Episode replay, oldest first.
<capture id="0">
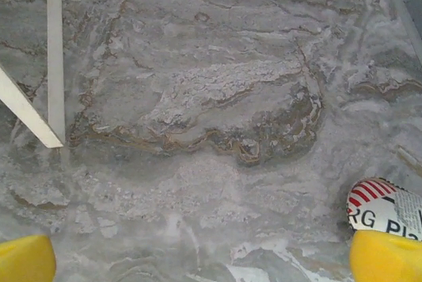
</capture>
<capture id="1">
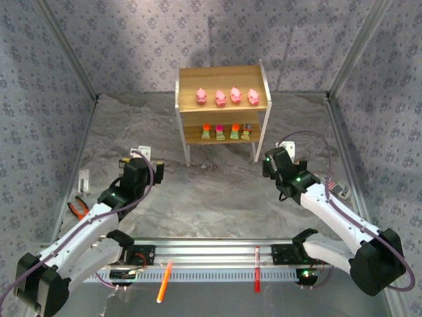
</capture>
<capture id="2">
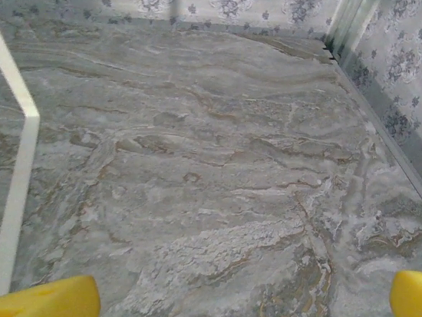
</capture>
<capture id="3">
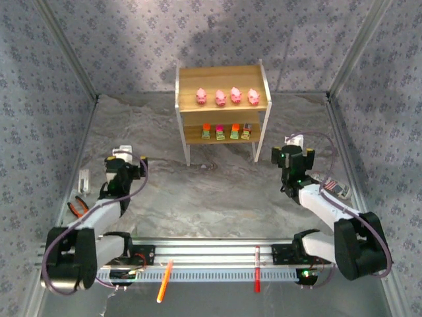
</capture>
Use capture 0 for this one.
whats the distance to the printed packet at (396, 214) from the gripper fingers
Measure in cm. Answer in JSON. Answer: {"result_cm": 19.3}
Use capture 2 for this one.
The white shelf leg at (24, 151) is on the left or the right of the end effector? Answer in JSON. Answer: {"result": "left"}
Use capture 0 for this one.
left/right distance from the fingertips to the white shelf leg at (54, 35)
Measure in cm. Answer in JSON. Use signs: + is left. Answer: {"left_cm": 12.5}
